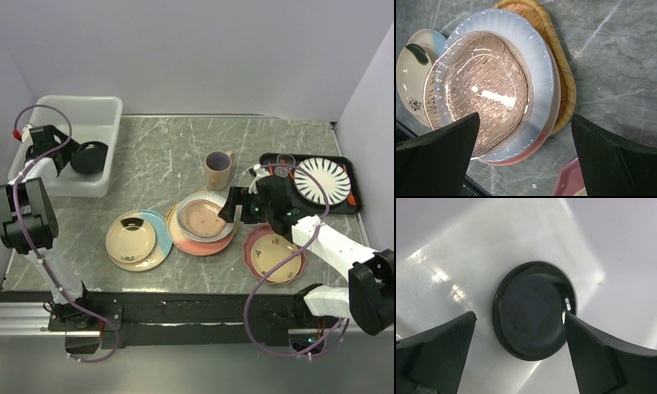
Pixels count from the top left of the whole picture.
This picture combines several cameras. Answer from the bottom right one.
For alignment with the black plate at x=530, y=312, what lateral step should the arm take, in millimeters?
Right 12 mm.
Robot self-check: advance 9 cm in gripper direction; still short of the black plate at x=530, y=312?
No.
